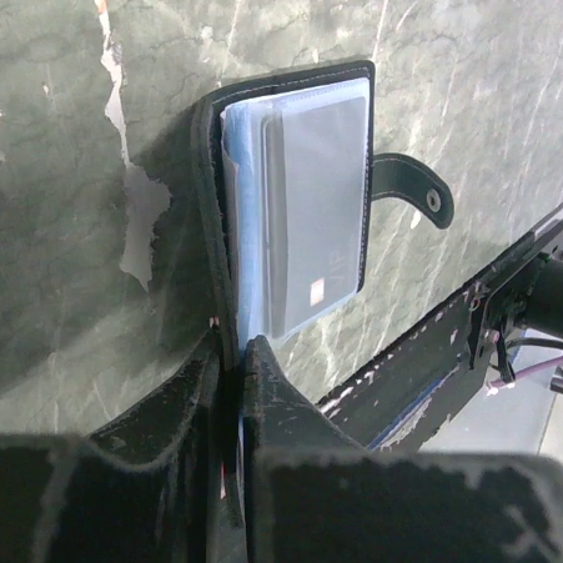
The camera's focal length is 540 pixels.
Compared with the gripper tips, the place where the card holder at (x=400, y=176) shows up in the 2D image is higher.
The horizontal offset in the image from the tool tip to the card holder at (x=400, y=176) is 6.4 cm to the right.
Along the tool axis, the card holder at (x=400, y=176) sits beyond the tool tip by 9.8 cm.
